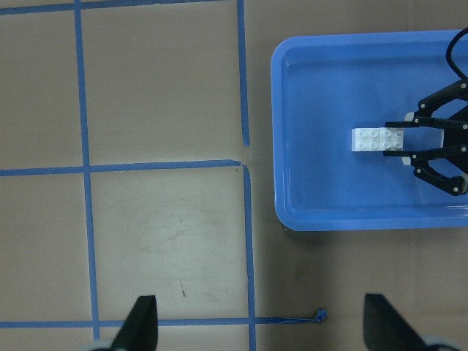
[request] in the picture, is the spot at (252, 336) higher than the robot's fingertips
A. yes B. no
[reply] B
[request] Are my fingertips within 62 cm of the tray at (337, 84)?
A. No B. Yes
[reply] B
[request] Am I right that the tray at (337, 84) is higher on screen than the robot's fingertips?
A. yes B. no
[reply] A
